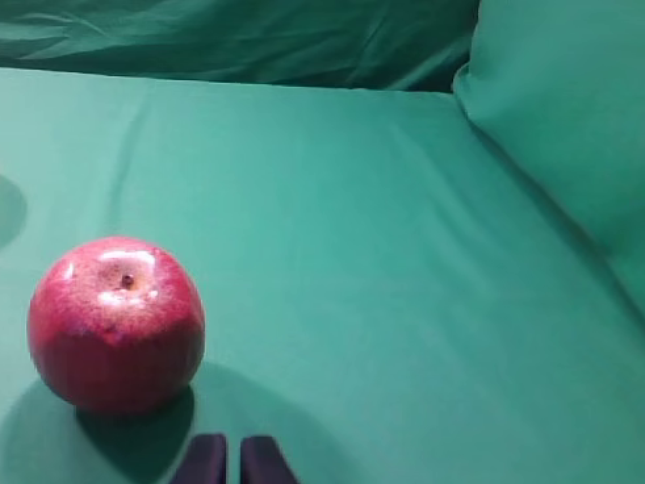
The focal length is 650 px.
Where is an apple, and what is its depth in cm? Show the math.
Position in the image: (116, 324)
Edge pixels: (28, 325), (204, 325)
Size in pixels = 204 - 28 = 176 px
Actual size ≈ 7.6 cm
Depth = focal length × actual size / size in pixels = 650 × 7.6 / 176 = 28.1 cm
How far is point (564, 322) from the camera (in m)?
0.380
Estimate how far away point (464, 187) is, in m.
0.516
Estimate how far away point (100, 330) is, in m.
0.262
